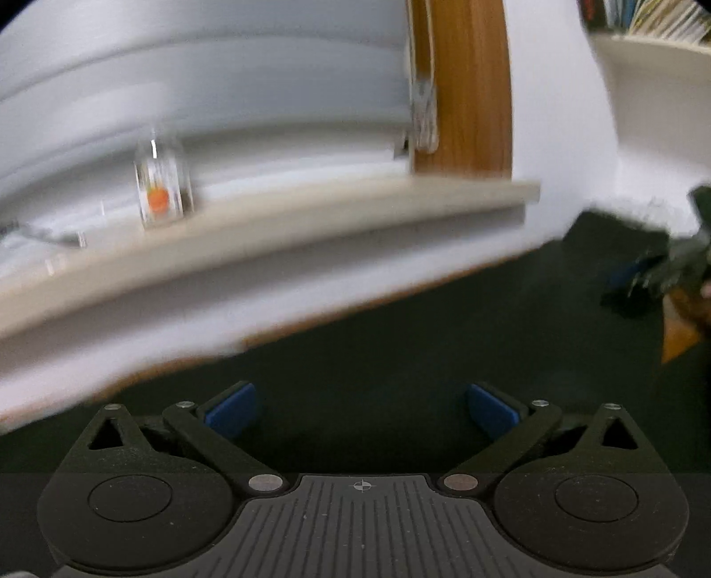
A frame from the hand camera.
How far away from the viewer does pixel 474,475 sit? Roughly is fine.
Estimated at 6 cm.

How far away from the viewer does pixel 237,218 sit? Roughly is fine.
Estimated at 22 cm.

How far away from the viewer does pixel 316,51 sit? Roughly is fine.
Estimated at 28 cm.

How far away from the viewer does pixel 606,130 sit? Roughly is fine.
Estimated at 55 cm.

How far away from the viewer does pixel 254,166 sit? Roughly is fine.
Estimated at 33 cm.

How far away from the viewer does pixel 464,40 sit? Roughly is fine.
Estimated at 29 cm.

